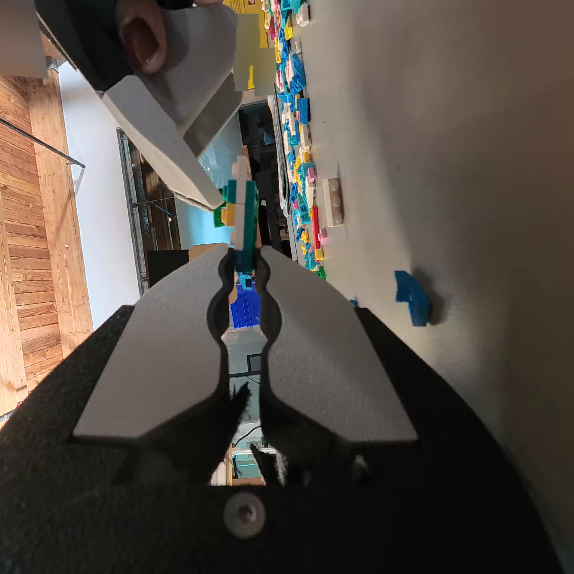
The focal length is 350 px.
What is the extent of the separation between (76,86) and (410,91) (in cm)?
518.2

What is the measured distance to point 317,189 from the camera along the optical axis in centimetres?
24.8

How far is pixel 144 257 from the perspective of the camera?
4.038 metres

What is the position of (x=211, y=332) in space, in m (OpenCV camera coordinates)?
(-0.020, 0.011, 0.085)

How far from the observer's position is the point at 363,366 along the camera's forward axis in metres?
0.082

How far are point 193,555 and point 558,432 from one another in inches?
2.16

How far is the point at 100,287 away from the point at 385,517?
14.792ft

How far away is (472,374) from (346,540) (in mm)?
45

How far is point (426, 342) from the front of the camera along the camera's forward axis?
0.100 m

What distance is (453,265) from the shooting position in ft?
0.262

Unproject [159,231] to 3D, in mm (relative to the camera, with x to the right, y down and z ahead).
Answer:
(-1602, -710, 4073)

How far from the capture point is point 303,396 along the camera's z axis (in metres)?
0.073

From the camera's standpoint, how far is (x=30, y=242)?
3.505 meters

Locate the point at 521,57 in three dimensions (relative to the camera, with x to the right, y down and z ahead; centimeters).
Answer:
(3.2, -3.2, 5.2)

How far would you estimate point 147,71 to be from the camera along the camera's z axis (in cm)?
11.2

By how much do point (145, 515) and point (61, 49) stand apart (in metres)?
0.144

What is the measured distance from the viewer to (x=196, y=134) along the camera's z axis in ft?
0.538
